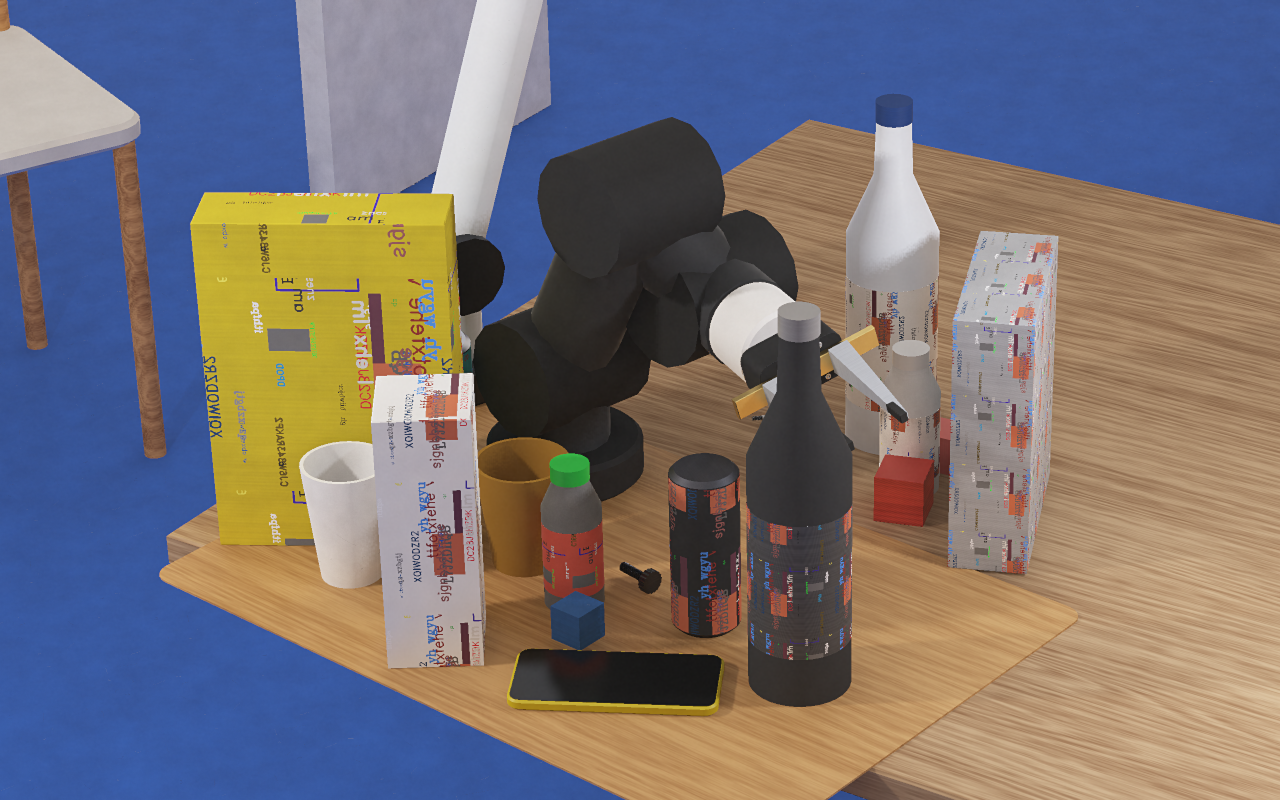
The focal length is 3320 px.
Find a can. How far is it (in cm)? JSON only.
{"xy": [705, 545], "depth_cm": 245.8}
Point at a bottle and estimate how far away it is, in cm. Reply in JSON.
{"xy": [919, 404], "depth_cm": 264.5}
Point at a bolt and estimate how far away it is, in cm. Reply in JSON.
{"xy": [644, 578], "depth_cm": 254.9}
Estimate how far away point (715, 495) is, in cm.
244.0
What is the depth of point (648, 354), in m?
2.624
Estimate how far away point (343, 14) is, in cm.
472.6
